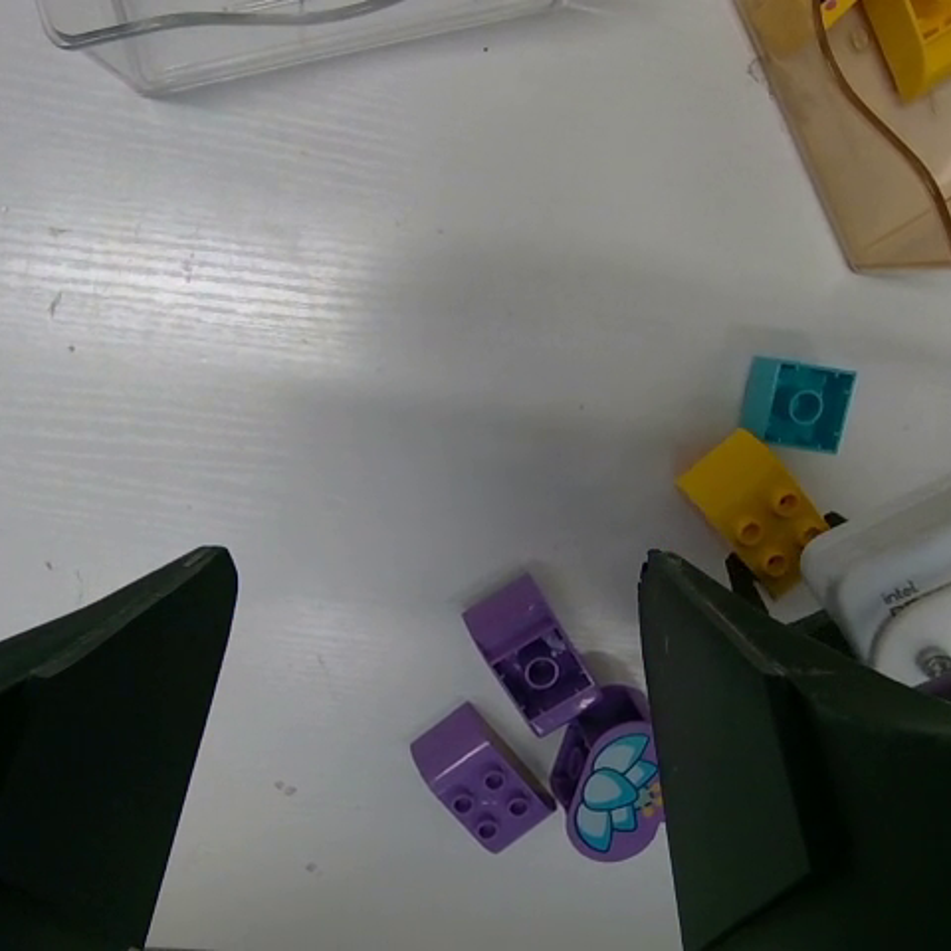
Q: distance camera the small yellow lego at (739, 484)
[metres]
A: Maybe 0.28 metres.
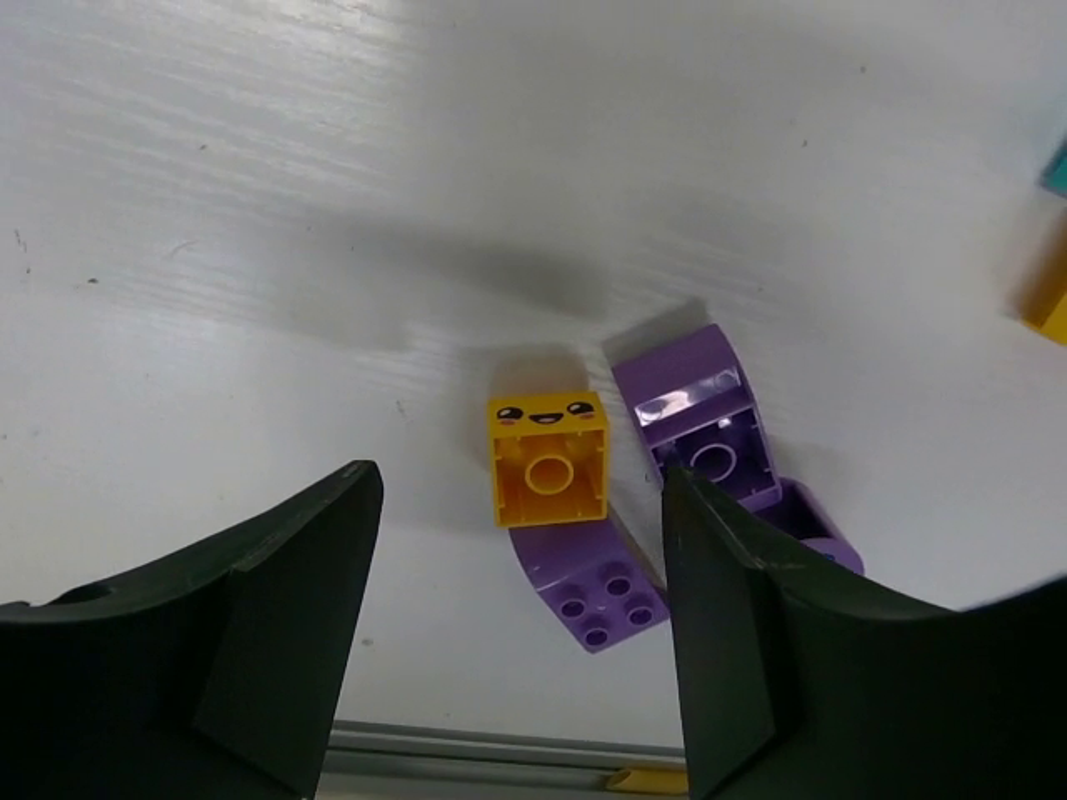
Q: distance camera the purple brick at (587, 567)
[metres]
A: Maybe 0.20 metres.
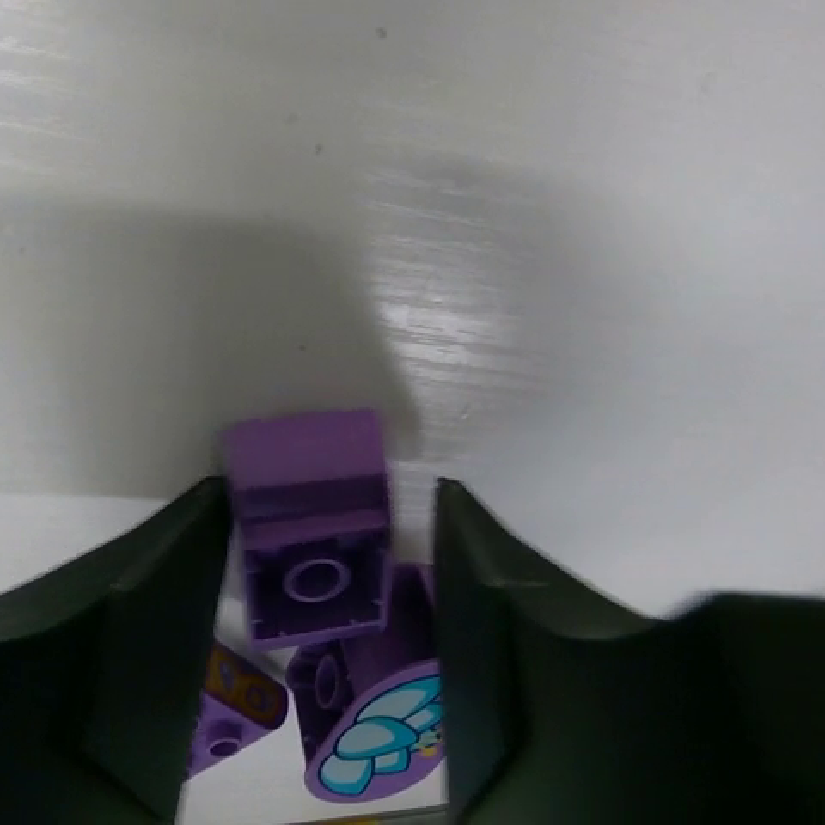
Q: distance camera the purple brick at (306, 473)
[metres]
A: Maybe 0.13 metres.
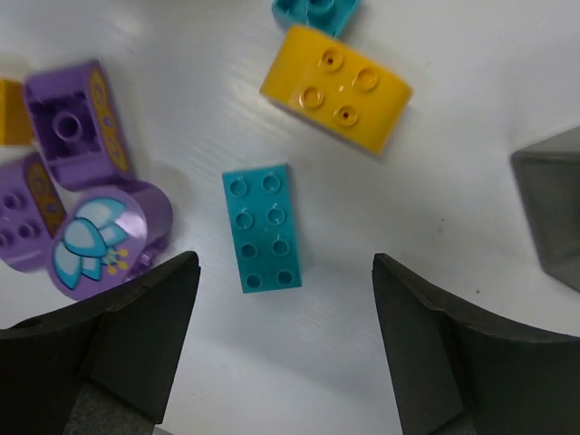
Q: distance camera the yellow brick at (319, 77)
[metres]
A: Maybe 0.14 metres.
